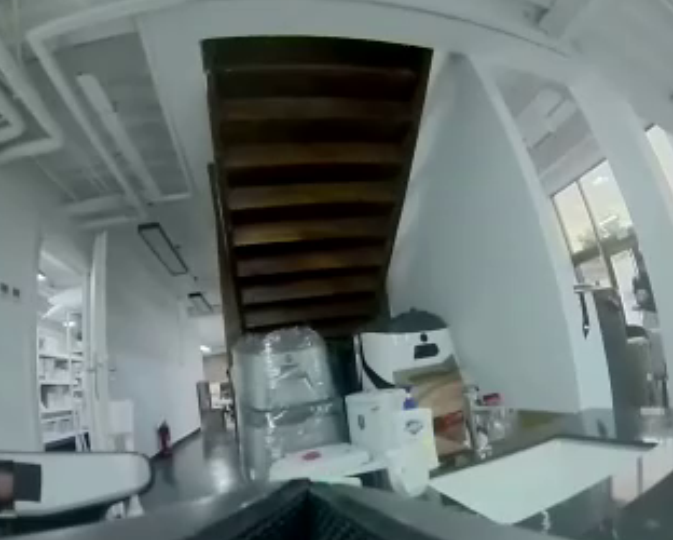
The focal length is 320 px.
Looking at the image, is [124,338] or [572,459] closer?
[572,459]

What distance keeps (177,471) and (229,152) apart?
9.232 ft

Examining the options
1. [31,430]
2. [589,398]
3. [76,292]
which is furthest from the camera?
[76,292]

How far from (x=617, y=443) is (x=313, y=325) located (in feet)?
7.839

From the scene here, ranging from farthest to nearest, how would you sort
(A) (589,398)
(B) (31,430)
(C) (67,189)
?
(C) (67,189), (B) (31,430), (A) (589,398)

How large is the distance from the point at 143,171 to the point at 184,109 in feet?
2.137

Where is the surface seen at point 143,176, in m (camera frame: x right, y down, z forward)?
(-1.339, -0.697, 2.095)

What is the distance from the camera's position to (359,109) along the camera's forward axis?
1906 millimetres

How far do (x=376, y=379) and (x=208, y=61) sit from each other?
1.879m

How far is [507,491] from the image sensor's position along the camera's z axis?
0.545 m

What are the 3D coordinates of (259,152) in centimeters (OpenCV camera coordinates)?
(-45.1, -71.3, 191.6)

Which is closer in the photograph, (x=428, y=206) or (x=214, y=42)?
(x=214, y=42)

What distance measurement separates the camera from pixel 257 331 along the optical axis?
103.20 inches

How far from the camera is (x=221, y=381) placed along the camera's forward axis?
14.009 ft

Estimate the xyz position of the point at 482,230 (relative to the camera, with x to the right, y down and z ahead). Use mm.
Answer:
(765, -225, 1661)

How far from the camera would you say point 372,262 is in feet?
8.260

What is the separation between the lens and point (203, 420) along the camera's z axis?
4106 mm

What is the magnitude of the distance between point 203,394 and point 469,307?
403.0cm

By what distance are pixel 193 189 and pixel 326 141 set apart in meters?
1.085

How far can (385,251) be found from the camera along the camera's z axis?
2548 mm

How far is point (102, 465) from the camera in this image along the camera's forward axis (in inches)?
5.07

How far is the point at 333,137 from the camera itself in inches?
79.71

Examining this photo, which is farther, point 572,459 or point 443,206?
point 443,206
